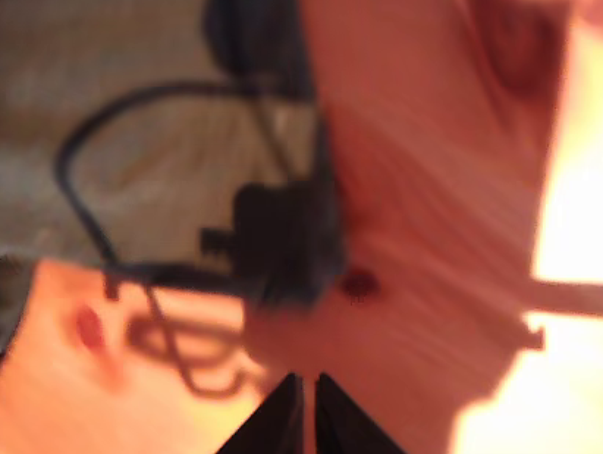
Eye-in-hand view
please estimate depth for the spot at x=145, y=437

24.4 centimetres

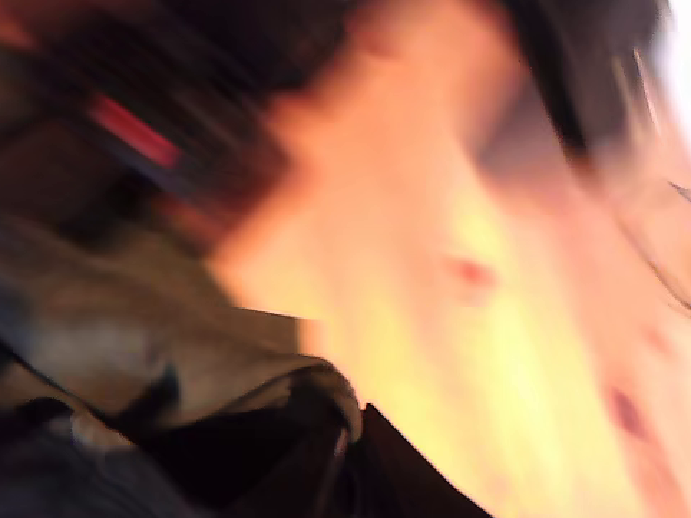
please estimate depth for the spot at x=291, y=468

9.9 centimetres

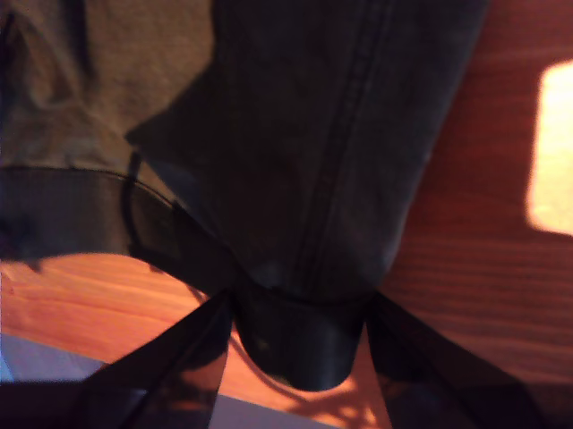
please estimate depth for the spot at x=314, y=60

10.3 centimetres

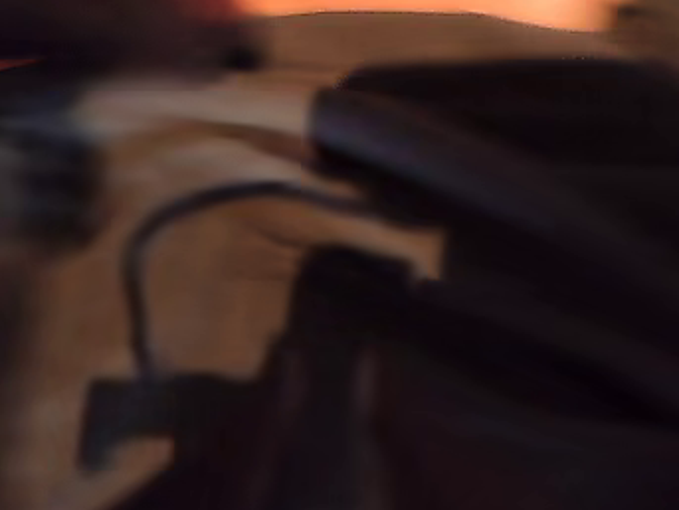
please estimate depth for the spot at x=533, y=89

21.8 centimetres

